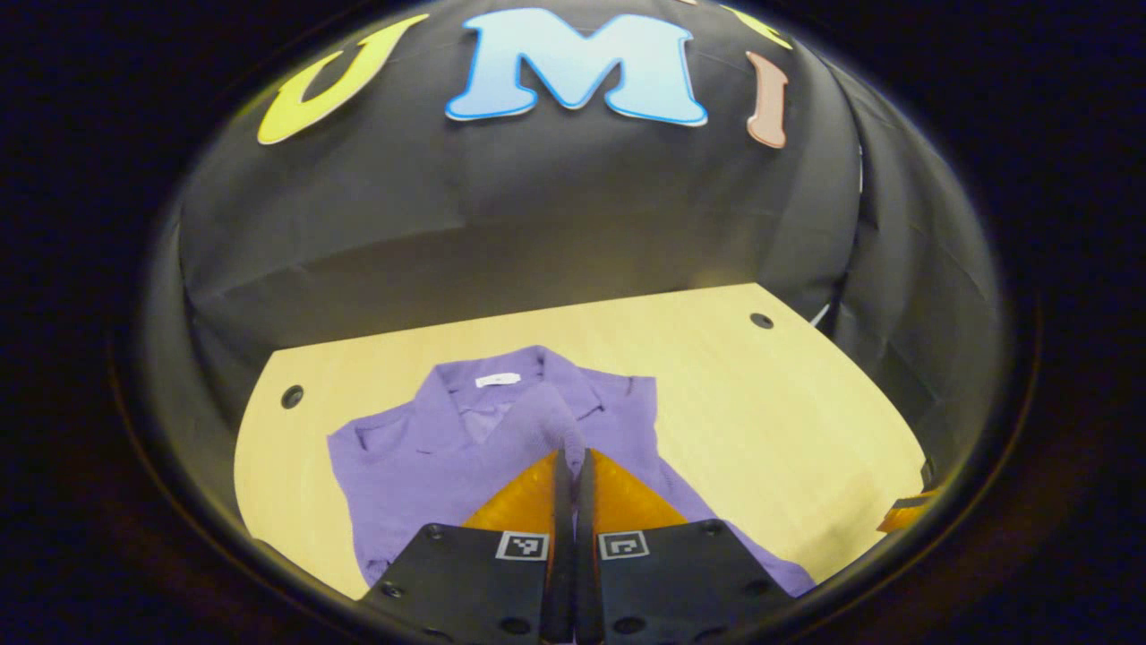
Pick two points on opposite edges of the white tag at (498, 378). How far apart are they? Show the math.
Physical size: about 6.0 cm
Endpoints: (475, 382), (520, 376)
Size in pixels = sqrt((520 - 475)^2 + (382 - 376)^2) = 45 px
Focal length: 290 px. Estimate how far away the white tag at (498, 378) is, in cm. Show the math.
Depth = focal length * physical size / size in pixels = 290 * 6.0 / 45 = 38.7 cm
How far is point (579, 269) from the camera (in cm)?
46.6
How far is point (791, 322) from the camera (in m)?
0.431
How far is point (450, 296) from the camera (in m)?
0.450
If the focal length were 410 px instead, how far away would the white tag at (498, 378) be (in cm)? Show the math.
Depth = focal length * physical size / size in pixels = 410 * 6.0 / 45 = 54.7 cm
